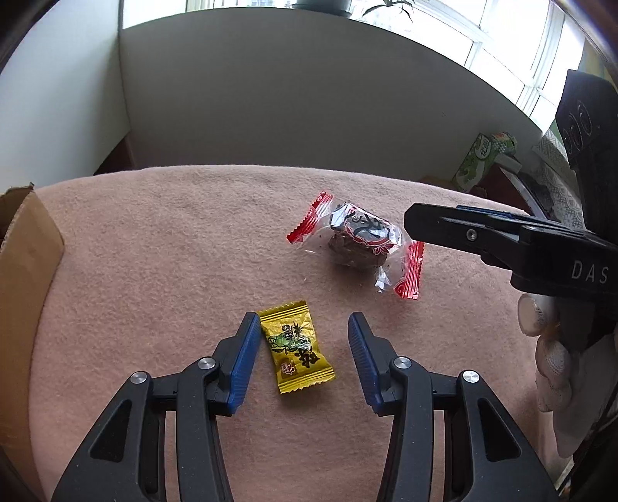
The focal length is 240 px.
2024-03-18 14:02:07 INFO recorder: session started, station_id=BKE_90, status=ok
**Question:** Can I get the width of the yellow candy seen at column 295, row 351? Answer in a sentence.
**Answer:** The width across the yellow candy seen at column 295, row 351 works out to 2.3 cm.

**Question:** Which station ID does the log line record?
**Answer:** BKE_90

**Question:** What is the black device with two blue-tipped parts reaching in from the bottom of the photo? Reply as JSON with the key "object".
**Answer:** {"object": "gripper"}

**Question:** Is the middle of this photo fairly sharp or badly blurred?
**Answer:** Fairly sharp

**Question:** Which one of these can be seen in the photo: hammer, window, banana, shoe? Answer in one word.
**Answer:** Window

